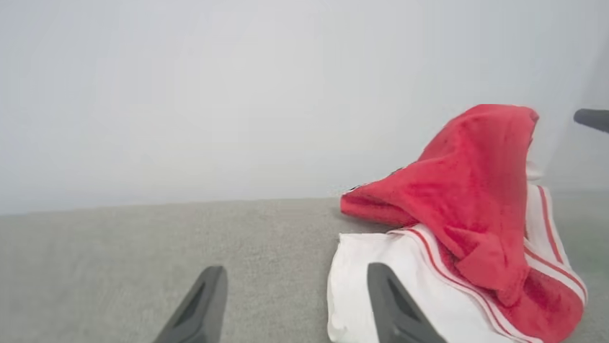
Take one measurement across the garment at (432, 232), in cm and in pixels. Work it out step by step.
Actual size: about 16.9 cm
Opposite edges: (340, 239), (553, 224)
Size in the image = sqrt((553 - 340)^2 + (239 - 224)^2) = 214 px
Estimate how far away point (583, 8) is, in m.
0.521
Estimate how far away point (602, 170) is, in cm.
75.9
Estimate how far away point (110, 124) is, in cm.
45.8
